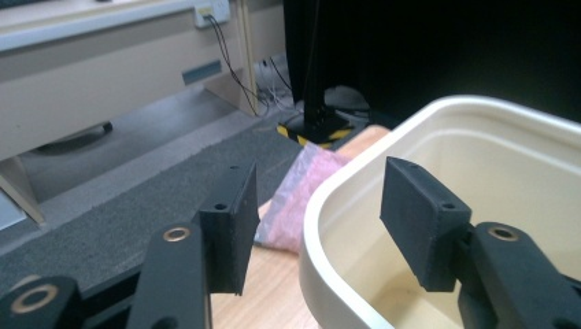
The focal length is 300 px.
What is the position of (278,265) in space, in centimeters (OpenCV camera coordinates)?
(-1.9, 14.9, 43.8)

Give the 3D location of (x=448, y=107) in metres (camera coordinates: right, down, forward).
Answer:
(0.110, -0.040, 0.207)

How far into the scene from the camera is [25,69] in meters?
1.000

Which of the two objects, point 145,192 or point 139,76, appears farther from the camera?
point 145,192

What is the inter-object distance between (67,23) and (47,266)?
87.9cm

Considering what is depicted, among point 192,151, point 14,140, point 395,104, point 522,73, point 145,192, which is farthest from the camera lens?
point 192,151

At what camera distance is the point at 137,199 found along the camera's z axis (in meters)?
1.347

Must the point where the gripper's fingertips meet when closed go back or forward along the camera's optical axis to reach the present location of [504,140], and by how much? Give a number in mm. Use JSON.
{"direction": "forward", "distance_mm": 93}

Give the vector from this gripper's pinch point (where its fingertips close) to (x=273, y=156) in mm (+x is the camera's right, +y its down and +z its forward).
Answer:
(-104, -46, 1436)

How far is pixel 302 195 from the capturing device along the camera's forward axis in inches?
21.03

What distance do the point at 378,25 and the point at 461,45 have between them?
14.56 inches

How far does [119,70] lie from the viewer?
3.954 ft

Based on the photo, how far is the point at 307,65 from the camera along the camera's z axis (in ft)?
5.046

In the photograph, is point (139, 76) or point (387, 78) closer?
point (139, 76)

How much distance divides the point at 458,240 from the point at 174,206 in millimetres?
1364

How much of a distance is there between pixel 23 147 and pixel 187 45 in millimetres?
752

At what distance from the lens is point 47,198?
1.370 m

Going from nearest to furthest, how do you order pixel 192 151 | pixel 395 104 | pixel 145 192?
pixel 145 192 < pixel 395 104 < pixel 192 151

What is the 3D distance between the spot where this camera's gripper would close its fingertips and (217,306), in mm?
351

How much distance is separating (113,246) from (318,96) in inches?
47.02

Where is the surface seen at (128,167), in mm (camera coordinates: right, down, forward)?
(-834, 18, 1509)

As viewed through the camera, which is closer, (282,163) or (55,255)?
(55,255)

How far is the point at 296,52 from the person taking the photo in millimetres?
1502

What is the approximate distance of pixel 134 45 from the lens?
1192mm

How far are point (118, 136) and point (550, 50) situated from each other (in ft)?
6.552

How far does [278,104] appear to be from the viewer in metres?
1.945

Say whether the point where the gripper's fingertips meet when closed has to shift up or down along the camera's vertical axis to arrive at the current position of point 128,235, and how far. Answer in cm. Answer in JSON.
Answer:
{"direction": "down", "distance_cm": 28.0}
